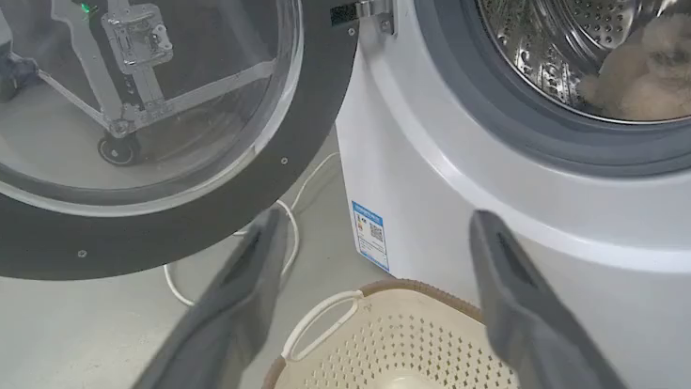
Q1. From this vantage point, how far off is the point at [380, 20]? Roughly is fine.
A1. About 503 mm

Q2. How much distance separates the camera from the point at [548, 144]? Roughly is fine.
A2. About 417 mm

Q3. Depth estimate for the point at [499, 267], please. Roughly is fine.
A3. About 88 mm

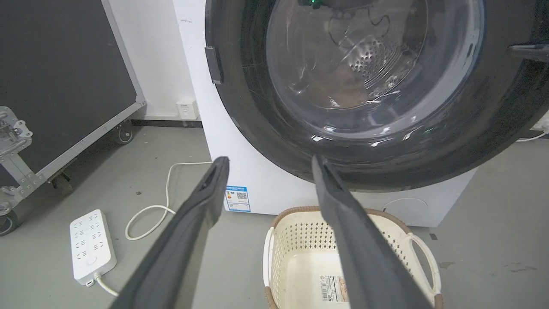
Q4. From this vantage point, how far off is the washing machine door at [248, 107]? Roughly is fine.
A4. About 401 mm

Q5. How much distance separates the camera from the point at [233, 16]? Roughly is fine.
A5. About 321 mm

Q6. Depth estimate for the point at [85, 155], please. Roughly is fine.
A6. About 1020 mm

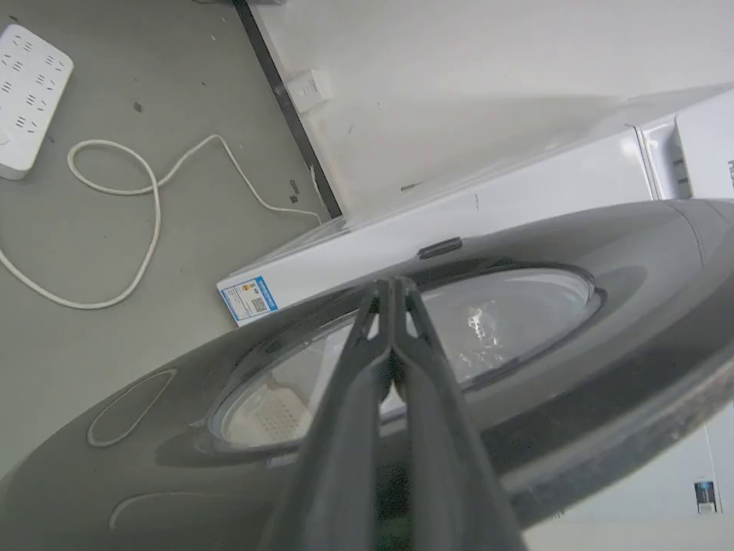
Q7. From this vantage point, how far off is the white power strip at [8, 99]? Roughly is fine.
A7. About 528 mm

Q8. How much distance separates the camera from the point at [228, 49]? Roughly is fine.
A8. About 988 mm

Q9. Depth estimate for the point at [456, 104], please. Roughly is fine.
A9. About 979 mm

